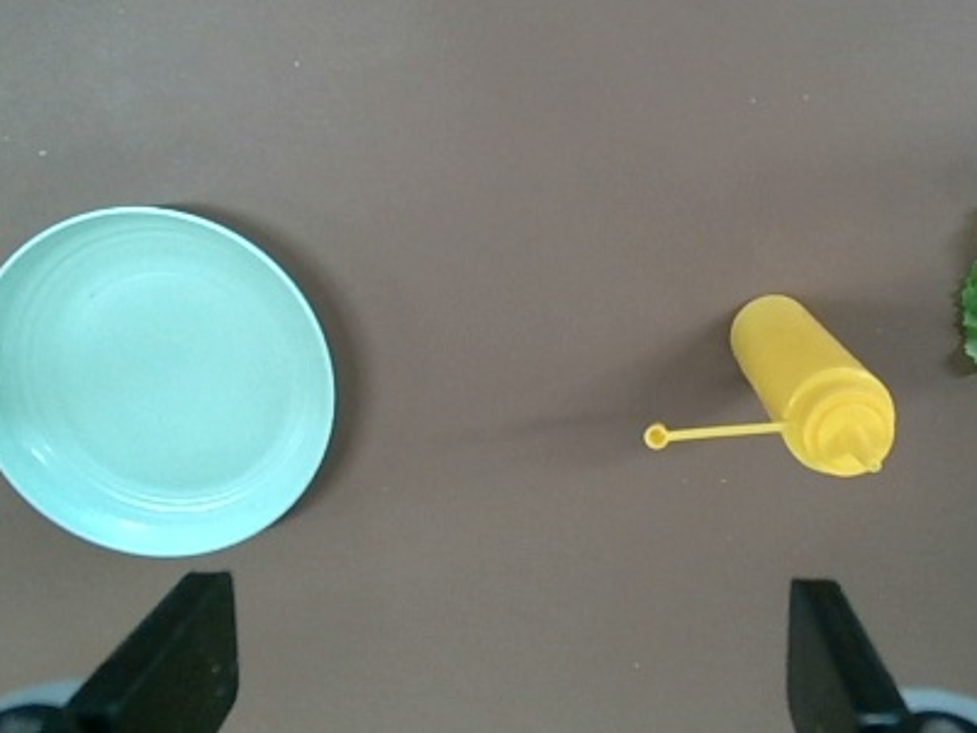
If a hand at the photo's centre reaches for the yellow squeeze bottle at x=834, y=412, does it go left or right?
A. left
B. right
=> B
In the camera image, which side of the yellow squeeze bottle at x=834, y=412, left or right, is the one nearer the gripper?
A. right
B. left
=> B
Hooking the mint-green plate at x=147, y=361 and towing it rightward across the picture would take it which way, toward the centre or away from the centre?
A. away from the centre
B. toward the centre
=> B
